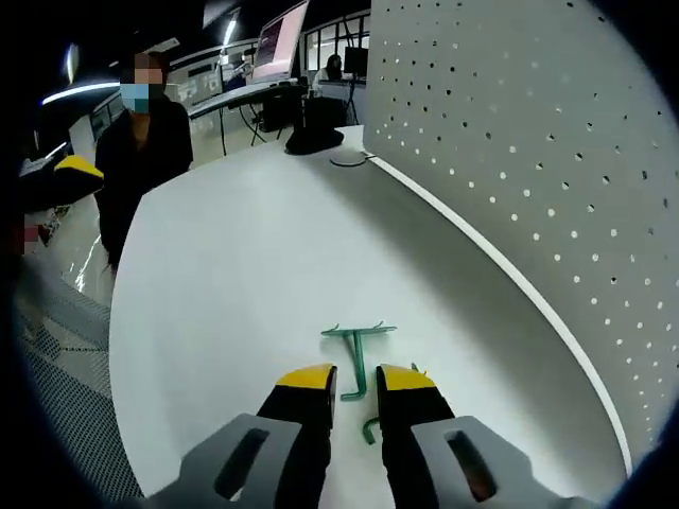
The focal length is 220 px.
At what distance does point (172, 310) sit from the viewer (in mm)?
138

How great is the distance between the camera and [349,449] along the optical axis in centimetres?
9.1

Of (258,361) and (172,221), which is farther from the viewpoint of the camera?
(172,221)

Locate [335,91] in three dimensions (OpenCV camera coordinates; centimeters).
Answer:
(-19.0, -190.1, 199.5)

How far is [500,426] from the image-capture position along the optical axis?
9.1cm

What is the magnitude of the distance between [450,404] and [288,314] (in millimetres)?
122

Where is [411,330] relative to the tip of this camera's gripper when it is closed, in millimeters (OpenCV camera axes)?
(28, -9, 14)

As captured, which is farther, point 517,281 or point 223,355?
point 517,281

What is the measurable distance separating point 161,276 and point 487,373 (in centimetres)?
28.7

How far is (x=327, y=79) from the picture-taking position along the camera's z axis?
7.050 ft

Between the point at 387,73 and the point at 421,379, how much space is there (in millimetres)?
298

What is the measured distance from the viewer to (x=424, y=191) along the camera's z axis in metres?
0.252

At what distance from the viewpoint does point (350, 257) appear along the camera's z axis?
18.3 cm

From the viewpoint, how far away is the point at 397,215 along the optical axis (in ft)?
0.731

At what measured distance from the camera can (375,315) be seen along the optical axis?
0.149 m

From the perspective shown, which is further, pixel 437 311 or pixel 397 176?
pixel 397 176

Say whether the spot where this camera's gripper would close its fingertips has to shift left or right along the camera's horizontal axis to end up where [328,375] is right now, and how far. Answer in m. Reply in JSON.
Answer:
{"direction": "left", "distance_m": 0.022}

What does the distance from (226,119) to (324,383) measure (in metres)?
4.283

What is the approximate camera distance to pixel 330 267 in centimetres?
17.5

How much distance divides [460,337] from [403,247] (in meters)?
0.091

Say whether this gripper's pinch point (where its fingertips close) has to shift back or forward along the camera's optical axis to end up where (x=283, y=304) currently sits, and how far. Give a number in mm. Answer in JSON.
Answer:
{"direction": "forward", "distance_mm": 24}

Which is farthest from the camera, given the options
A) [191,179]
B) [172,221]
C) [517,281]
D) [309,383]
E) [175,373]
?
[191,179]

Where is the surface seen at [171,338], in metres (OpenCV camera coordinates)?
(-0.139, 0.060, 0.122)

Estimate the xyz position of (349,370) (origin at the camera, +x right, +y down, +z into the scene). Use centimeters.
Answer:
(-0.2, 6.6, 12.3)

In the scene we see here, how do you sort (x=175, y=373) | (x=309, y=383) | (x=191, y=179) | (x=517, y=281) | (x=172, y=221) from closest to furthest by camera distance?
(x=309, y=383)
(x=175, y=373)
(x=517, y=281)
(x=172, y=221)
(x=191, y=179)

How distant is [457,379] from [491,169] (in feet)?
0.548

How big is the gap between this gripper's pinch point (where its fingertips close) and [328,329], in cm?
3.2
